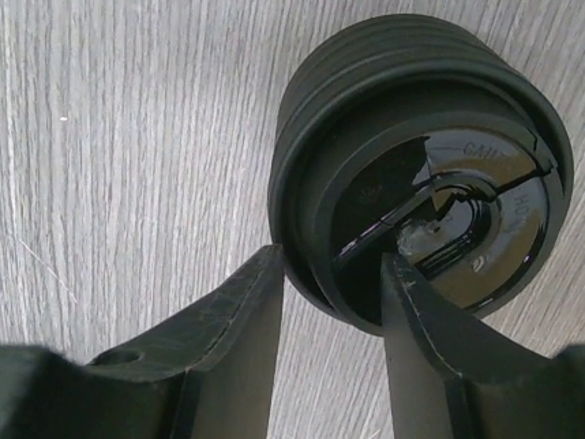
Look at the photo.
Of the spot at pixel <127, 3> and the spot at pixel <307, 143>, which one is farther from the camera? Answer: The spot at pixel <127, 3>.
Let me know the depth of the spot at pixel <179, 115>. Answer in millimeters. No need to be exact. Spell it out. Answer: One hundred ninety-five millimetres.
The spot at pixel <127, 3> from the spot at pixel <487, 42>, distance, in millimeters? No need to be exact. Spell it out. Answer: One hundred twenty-one millimetres.
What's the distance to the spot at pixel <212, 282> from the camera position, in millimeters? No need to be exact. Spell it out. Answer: Two hundred thirty-five millimetres.
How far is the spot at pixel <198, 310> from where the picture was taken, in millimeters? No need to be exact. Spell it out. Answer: One hundred millimetres.
